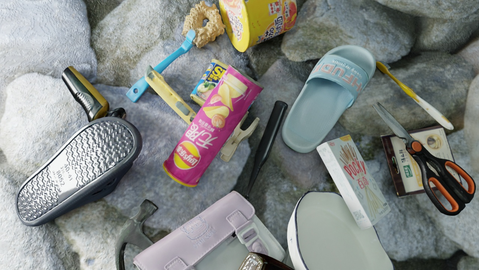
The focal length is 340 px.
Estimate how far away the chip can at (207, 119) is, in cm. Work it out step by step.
Edge pixels: (246, 75), (174, 180)
Real size across the line of sight ~ 21.7 cm
Size in the image = sqrt((246 - 174)**2 + (180 - 75)**2) = 127 px
Depth = focal length * real size / size in the image = 340 * 21.7 / 127 = 58.1 cm
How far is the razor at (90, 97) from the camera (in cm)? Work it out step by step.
Edge pixels: (64, 69), (124, 119)
Real size across the line of sight ~ 14.8 cm
Size in the image = sqrt((124 - 64)**2 + (119 - 69)**2) = 78 px
Depth = focal length * real size / size in the image = 340 * 14.8 / 78 = 64.5 cm
